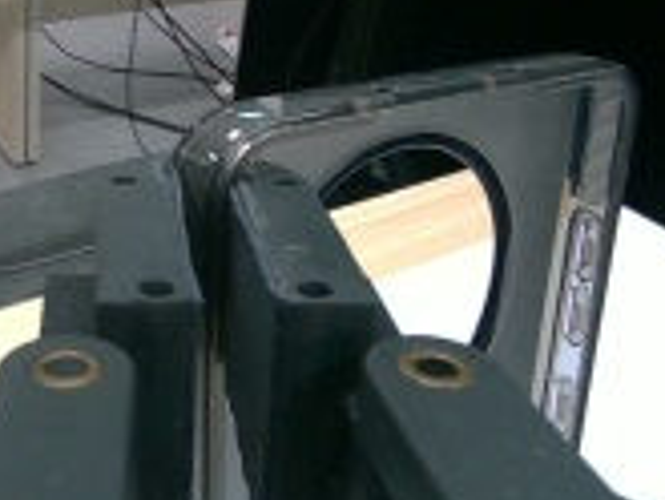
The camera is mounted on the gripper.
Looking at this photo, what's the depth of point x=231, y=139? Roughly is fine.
Around 12 cm.
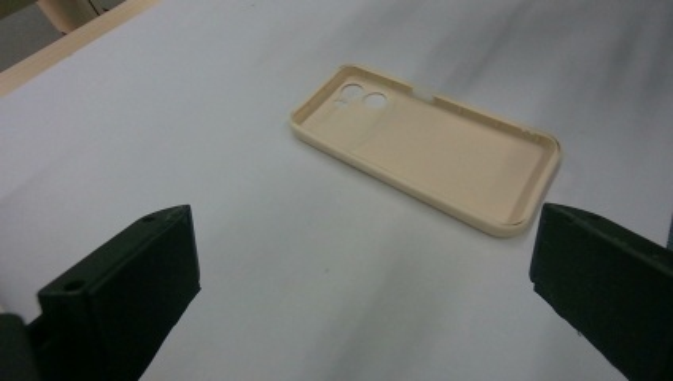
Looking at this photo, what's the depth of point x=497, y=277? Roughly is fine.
Around 18 cm.
